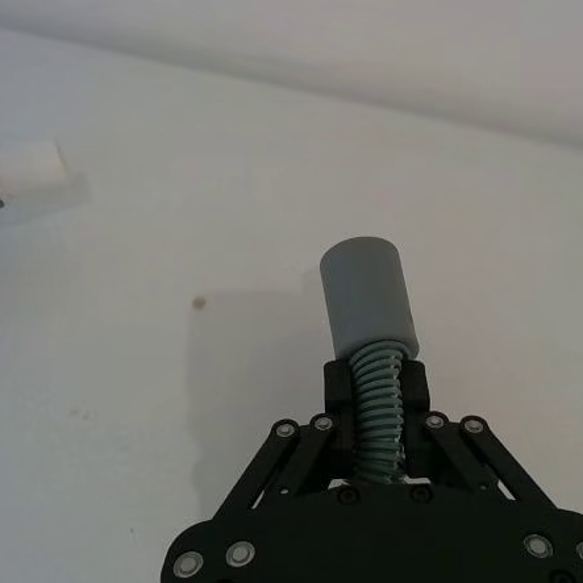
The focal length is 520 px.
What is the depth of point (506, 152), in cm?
31.6
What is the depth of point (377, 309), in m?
0.172
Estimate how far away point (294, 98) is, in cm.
32.5
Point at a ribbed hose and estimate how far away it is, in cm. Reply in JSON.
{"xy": [375, 365], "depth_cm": 16.7}
